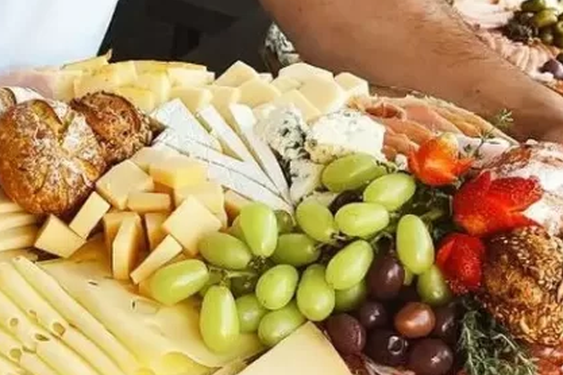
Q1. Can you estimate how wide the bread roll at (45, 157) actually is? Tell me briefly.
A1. 5.9 centimeters

